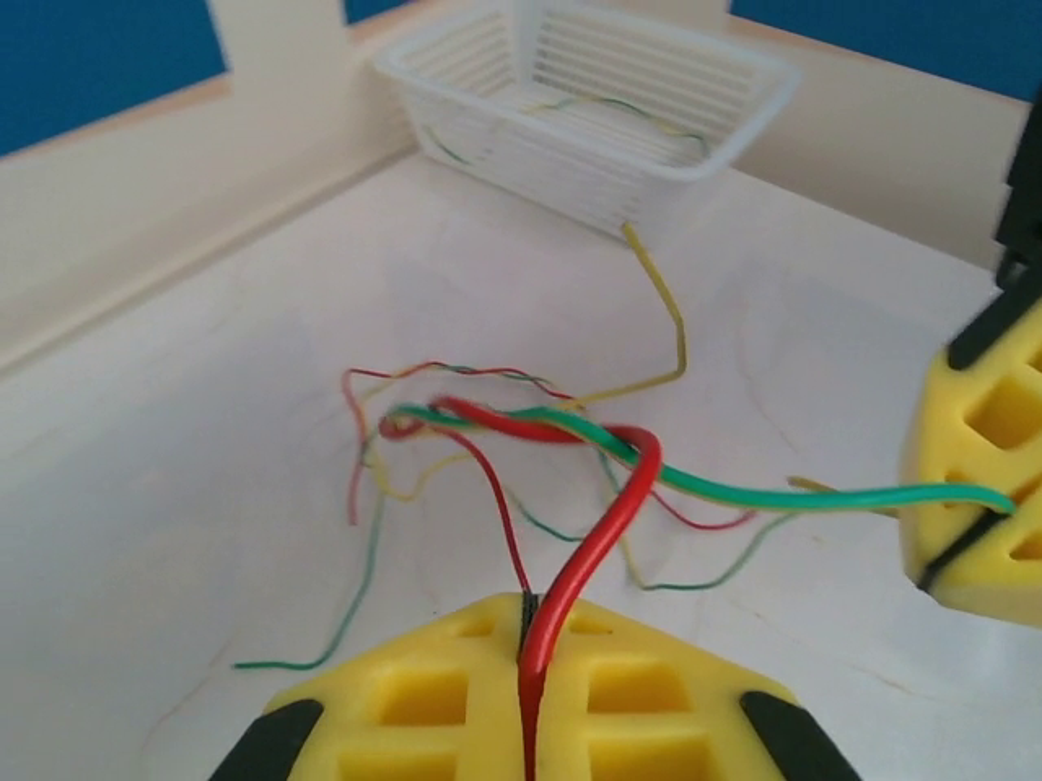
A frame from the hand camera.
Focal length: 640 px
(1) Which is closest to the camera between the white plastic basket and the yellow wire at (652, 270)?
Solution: the yellow wire
